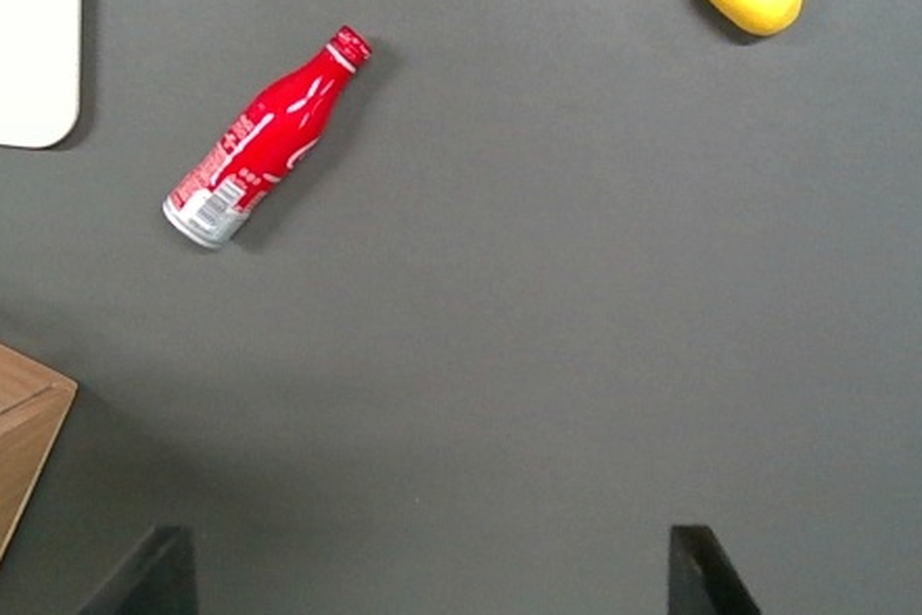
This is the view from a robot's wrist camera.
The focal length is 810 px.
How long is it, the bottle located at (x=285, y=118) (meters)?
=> That's around 0.189 m.
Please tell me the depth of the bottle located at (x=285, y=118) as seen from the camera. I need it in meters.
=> Close to 0.560 m.
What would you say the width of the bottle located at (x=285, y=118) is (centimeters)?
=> Something like 5.0 cm.
